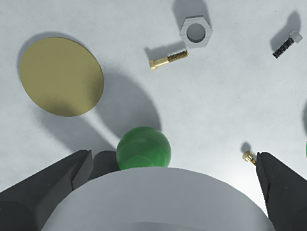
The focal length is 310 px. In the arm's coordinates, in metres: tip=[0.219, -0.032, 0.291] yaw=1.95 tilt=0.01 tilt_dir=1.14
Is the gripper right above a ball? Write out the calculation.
Ball: at (143, 149)
Where the gripper would land: (185, 56)
Offset right in the image ≈ -0.045 m
Offset up in the image ≈ -0.094 m
Image right, in the arm's axes = (cos(yaw), sin(yaw)) = (cos(1.95), sin(1.95)) = (-0.370, 0.929)
Image up, in the arm's axes = (-sin(yaw), cos(yaw)) = (-0.929, -0.370)
Move = offset right × image right + offset up × image up = -0.045 × (-0.370, 0.929) + (-0.094) × (-0.929, -0.370) = (0.104, -0.007) m
Goal = tip + move = (0.219, -0.032) + (0.104, -0.007) = (0.323, -0.039) m
Length of the move = √(0.104² + (-0.007)²) = 0.104 m
Lined up (within 0.02 m)? 0.104 ≥ 0.02, so no
